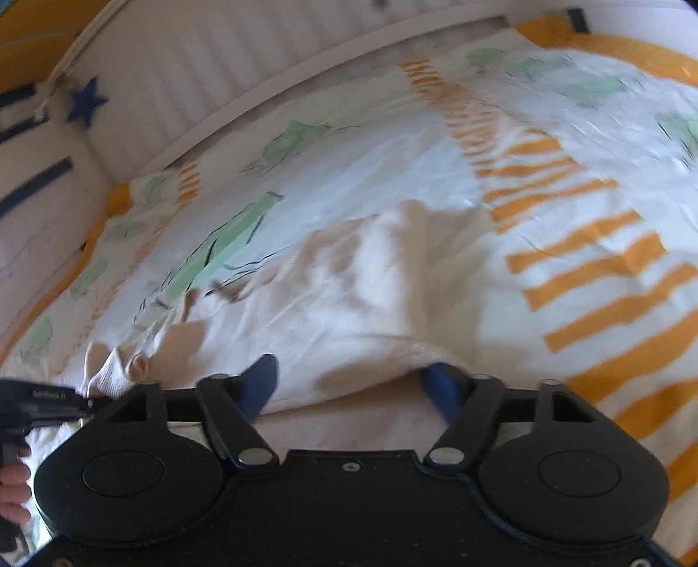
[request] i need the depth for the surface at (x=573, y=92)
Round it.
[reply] 14 in
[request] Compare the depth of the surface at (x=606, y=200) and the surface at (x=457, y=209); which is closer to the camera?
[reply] the surface at (x=606, y=200)
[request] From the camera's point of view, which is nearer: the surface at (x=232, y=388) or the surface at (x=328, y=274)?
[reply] the surface at (x=232, y=388)
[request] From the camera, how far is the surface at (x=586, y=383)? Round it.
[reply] 4 in
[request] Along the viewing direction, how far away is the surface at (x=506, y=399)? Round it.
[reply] 3 in
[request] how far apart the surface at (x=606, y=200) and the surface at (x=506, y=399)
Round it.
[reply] 6 in
